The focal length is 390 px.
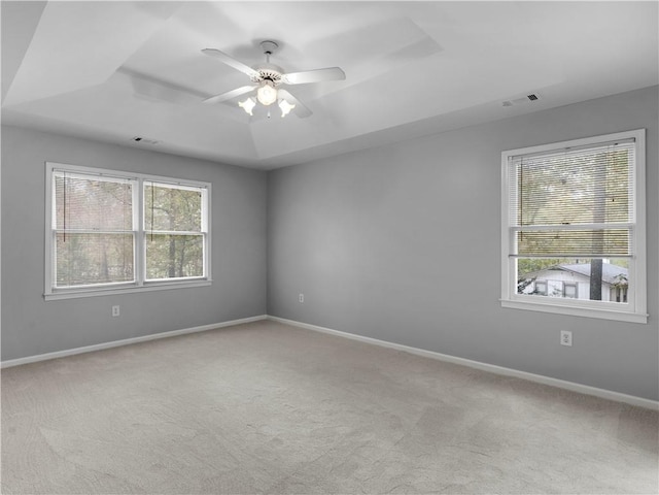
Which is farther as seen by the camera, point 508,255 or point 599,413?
point 508,255

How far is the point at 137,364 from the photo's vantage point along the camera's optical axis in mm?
4012

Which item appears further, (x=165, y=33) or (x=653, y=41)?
(x=165, y=33)

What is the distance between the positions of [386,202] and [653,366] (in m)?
2.87

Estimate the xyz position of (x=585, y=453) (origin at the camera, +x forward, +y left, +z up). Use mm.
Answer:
(2373, -1549, -1244)

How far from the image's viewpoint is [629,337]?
10.2ft

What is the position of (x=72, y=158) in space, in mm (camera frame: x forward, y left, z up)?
(4340, 2845, 986)

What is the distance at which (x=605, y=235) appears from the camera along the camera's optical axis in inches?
128

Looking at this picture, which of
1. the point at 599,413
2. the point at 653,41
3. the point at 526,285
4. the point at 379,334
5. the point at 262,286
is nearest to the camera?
the point at 653,41

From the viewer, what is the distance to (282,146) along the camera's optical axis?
16.5ft

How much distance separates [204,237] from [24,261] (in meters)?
2.08

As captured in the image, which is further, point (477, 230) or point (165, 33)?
point (477, 230)

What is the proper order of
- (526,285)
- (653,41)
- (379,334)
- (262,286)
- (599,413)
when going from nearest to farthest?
(653,41) → (599,413) → (526,285) → (379,334) → (262,286)

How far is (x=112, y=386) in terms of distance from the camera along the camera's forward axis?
342 centimetres

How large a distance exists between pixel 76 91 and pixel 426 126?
3.31 meters

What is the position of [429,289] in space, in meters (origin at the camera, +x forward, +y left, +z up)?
(4.34, -1.11, -0.46)

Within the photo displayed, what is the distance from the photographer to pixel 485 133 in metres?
3.88

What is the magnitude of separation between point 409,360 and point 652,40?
3255 millimetres

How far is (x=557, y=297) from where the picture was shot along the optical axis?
138 inches

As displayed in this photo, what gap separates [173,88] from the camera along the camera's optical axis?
12.8 ft

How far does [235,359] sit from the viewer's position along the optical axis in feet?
13.8

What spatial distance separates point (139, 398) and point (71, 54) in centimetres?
264

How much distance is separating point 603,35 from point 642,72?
0.69m
